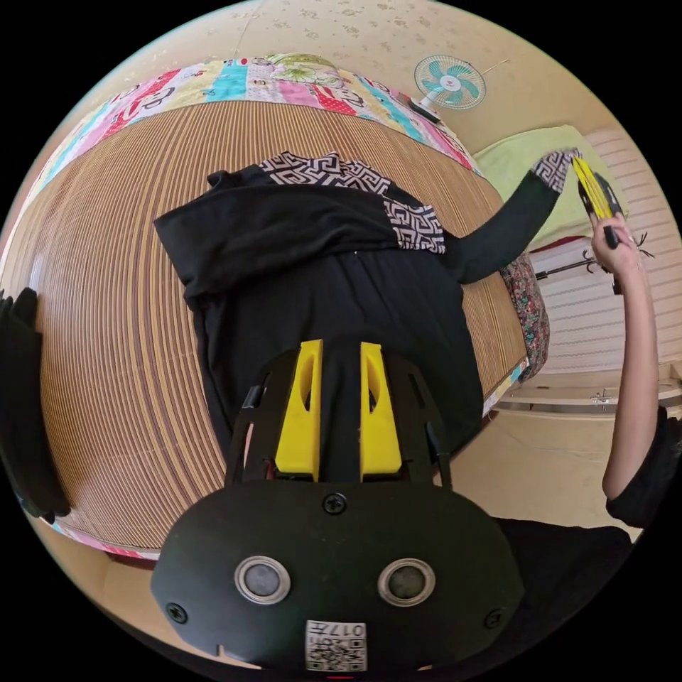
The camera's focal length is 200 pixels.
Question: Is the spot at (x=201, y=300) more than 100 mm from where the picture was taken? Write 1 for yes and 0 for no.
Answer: 1

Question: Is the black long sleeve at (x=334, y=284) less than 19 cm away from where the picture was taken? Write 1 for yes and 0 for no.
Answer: 0

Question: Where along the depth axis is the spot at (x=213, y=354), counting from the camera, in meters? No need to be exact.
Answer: 0.18 m or so.

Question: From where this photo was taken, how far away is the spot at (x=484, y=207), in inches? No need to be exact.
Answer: It's about 21 in away.

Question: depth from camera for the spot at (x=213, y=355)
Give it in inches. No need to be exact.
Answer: Its depth is about 7 in.

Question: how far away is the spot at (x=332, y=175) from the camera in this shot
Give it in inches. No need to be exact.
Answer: 10 in from the camera.

